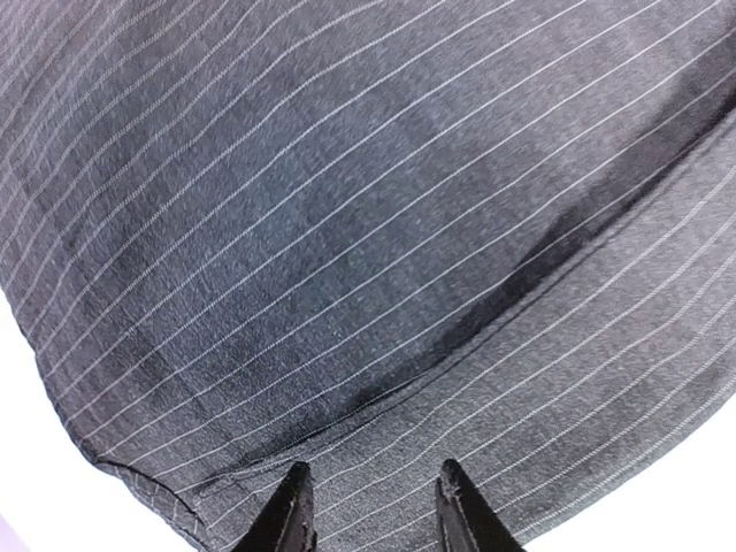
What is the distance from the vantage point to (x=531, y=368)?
120 millimetres

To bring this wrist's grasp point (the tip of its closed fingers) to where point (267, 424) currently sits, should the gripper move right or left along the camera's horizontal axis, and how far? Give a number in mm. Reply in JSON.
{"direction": "left", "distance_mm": 39}

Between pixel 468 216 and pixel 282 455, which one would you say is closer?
pixel 468 216

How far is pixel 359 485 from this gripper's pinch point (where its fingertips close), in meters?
0.05

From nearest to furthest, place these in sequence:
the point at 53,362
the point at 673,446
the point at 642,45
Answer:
the point at 642,45 < the point at 673,446 < the point at 53,362

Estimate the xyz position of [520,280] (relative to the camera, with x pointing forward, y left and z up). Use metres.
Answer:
(0.116, -0.045, -0.001)

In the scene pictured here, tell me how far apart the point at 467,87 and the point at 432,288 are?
0.06m

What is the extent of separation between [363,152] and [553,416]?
0.10 metres

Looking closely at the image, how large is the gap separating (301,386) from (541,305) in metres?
0.08

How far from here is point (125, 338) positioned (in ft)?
0.45

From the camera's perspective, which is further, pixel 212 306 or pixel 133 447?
pixel 133 447

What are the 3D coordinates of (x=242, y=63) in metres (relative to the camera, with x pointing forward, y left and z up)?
(0.112, 0.040, 0.067)

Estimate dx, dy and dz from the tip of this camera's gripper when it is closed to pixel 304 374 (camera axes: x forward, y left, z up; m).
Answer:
(0.038, 0.023, 0.018)

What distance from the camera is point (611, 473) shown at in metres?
0.12

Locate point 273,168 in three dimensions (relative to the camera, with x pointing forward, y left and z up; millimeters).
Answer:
(117, 29, 32)

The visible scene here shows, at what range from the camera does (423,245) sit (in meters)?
0.12

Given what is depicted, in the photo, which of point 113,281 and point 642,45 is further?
point 113,281

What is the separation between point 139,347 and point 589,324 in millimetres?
158

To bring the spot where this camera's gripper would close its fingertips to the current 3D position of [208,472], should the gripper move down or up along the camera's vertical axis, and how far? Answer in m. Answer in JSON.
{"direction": "down", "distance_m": 0.031}

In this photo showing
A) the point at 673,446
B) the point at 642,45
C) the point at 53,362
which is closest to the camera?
the point at 642,45

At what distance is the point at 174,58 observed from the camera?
4.47 inches

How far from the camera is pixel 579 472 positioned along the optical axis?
0.12 meters

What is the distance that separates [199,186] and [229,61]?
42 millimetres

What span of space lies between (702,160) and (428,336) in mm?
108

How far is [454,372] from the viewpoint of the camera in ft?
0.41

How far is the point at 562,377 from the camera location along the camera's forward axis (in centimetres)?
11.7

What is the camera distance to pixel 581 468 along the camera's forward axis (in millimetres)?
120
